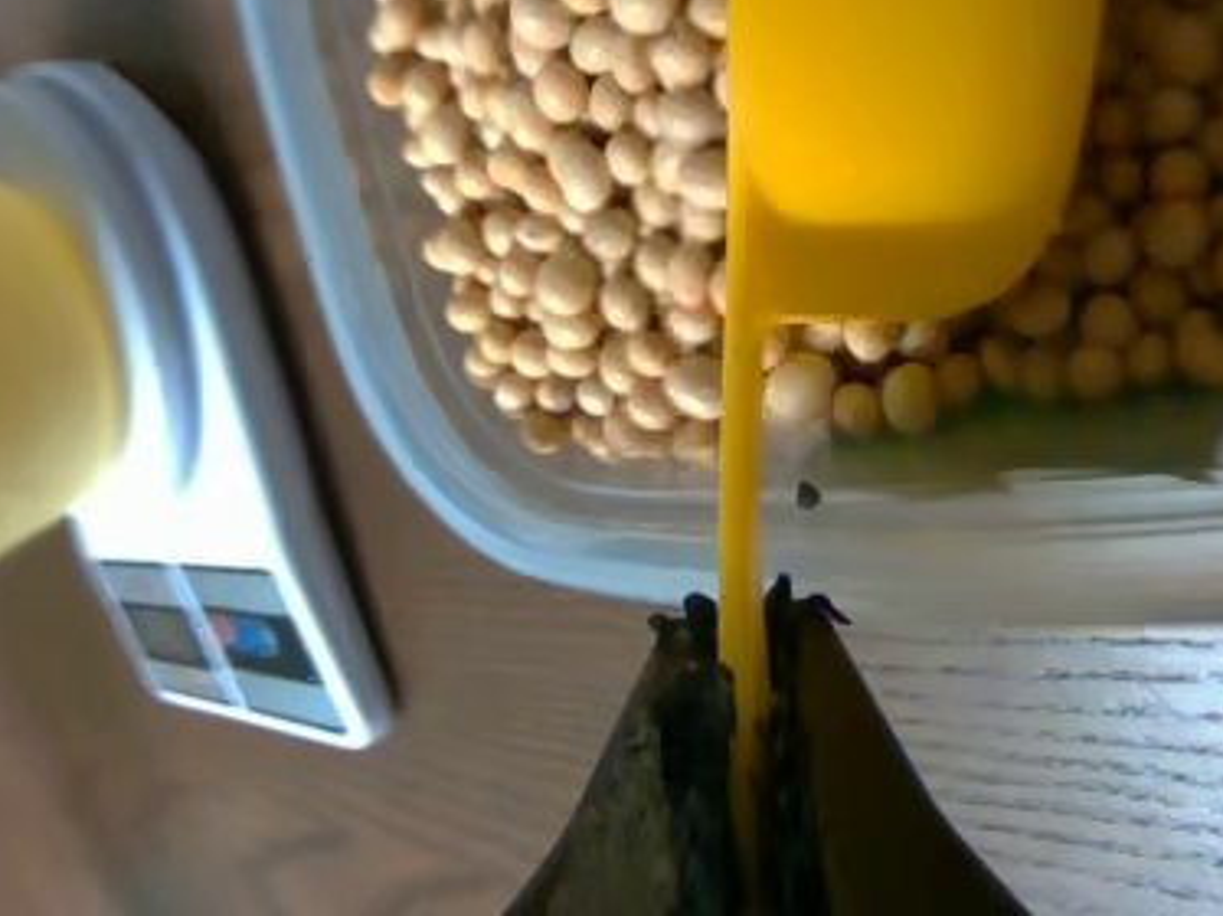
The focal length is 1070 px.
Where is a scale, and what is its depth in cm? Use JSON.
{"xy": [197, 525], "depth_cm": 32.2}
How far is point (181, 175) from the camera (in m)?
0.294
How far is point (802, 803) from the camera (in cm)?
6.4
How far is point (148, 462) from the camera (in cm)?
30.4
